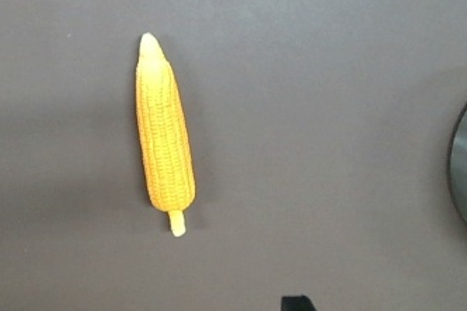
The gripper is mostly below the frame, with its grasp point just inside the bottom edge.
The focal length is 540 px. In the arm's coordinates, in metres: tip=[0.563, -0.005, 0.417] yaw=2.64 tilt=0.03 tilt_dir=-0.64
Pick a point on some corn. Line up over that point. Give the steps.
Corn: at (160, 122)
Where the gripper would land: (155, 124)
Gap right in the image ≈ 0.005 m
Gap up in the image ≈ 0.002 m
Image right, in the arm's axes = (cos(yaw), sin(yaw)) = (cos(2.64), sin(2.64)) = (-0.877, 0.481)
Image up, in the arm's axes = (-sin(yaw), cos(yaw)) = (-0.481, -0.877)
Move = gap right × image right + gap up × image up = 0.005 × (-0.877, 0.481) + 0.002 × (-0.481, -0.877) = (-0.005, 0.001) m
Goal = tip + move = (0.563, -0.005) + (-0.005, 0.001) = (0.558, -0.004) m
Distance to move = √((-0.005)² + 0.001²) = 0.005 m
Already lined up (within 0.02 m)? 0.005 < 0.02, so yes
